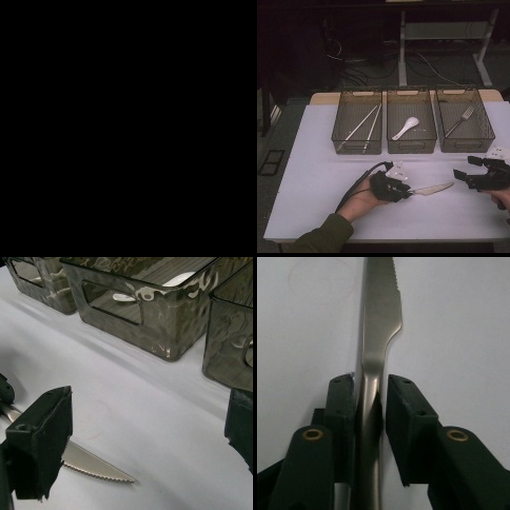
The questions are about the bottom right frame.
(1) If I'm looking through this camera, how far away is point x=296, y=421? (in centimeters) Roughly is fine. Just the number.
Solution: 11
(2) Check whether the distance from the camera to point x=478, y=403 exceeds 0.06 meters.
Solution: yes
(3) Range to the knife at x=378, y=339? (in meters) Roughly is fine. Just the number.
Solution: 0.12
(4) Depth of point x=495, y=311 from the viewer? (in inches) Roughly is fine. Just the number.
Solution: 6
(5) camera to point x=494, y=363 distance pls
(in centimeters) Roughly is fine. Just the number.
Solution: 14
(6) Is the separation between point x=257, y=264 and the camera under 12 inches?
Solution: yes
